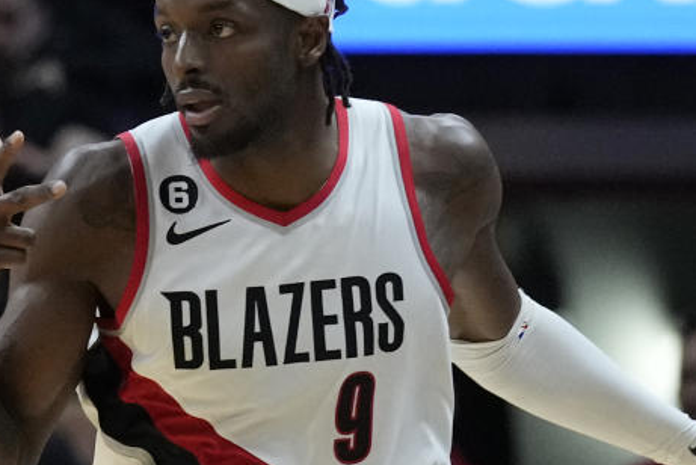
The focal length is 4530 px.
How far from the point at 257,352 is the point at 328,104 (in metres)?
0.58

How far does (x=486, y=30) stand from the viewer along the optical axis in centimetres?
1581

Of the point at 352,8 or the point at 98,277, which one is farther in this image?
the point at 352,8

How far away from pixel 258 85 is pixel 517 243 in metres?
9.26

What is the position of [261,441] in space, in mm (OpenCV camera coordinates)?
(-131, 318, 6884)

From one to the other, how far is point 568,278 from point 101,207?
9628 millimetres

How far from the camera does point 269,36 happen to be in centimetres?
688

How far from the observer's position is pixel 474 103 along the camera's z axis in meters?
15.9

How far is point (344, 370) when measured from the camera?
6918mm

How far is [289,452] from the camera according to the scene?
6.89 metres

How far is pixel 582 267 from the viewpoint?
1641cm

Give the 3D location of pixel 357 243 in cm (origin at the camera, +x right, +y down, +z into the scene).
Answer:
(1, 2, 703)

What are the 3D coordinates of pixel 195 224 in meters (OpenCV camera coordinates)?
(-0.23, -0.01, 6.91)

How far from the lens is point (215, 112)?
6815 mm

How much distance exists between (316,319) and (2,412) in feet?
1.79

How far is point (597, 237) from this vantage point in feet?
53.9

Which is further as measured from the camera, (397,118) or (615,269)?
(615,269)

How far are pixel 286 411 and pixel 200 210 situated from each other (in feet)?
1.10

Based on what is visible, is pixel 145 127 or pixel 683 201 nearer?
pixel 145 127

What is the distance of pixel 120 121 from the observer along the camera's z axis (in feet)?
50.9

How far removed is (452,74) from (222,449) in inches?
355
